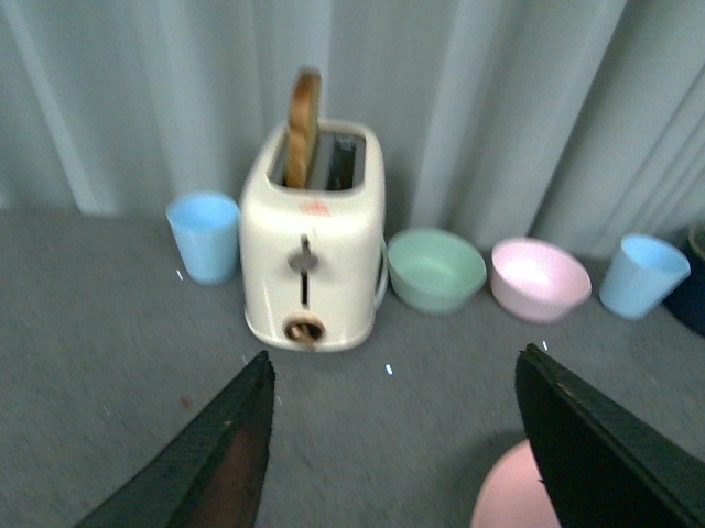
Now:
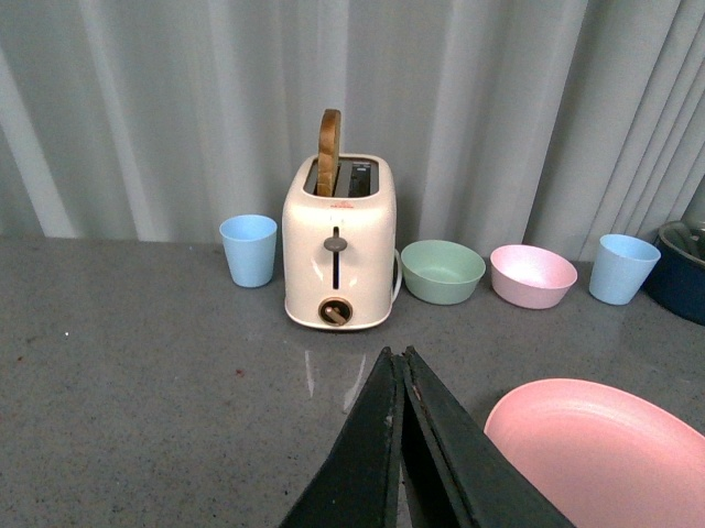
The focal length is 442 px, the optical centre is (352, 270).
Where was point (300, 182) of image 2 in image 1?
[265, 165]
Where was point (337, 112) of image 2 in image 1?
[314, 77]
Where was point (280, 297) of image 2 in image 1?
[241, 301]
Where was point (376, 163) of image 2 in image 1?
[363, 140]
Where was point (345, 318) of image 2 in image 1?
[315, 338]
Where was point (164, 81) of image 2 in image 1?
[94, 18]
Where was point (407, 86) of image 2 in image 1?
[405, 41]
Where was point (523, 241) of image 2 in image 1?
[530, 231]
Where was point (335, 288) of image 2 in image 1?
[304, 305]
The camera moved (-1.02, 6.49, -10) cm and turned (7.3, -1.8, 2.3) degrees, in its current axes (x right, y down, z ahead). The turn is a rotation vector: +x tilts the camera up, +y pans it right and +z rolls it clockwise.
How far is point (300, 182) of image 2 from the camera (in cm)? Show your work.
In image 1: (265, 165)
Lens distortion: small
Without the rotation = (265, 165) rotated by (-7.3, 1.8, -2.3) degrees = (278, 227)
Parallax in y = 227 - 182 = 45 px
Pixels from centre = 227 - 270 = -43 px
Depth = (focal length * move down - pixels from centre * move ahead) / parallax = (442 * 6.49 - (-43) * (-10)) / 45 = (2868.58 - 430) / 45 = 2438.58 / 45 = 54.2 cm
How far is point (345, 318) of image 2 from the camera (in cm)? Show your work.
In image 1: (315, 338)
Lens distortion: small
Without the rotation = (315, 338) rotated by (-7.3, 1.8, -2.3) degrees = (332, 398)
Parallax in y = 398 - 318 = 80 px
Pixels from centre = 398 - 270 = 128 px
Depth = (focal length * move down - pixels from centre * move ahead) / parallax = (442 * 6.49 - 128 * (-10)) / 80 = (2868.58 - (-1280)) / 80 = 4148.58 / 80 = 51.9 cm
